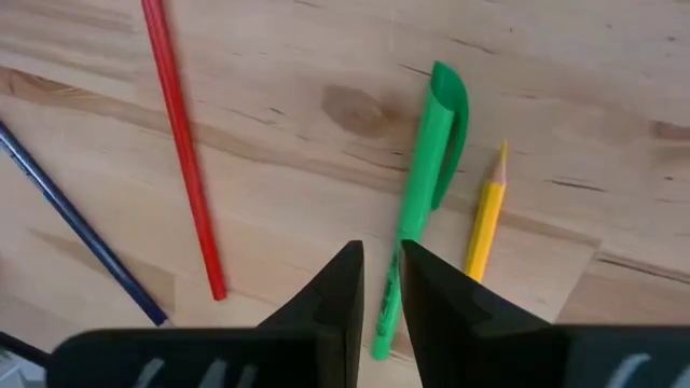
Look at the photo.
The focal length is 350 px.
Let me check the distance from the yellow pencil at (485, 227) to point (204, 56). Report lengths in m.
They're about 0.134 metres apart.
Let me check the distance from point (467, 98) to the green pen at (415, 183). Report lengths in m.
They're about 0.035 metres apart.
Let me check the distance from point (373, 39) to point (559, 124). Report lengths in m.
They're about 0.071 metres apart.
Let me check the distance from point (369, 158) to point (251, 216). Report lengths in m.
They're about 0.066 metres apart.
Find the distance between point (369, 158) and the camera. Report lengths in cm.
Depth: 14.2 centimetres.
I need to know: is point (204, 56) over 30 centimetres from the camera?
nope
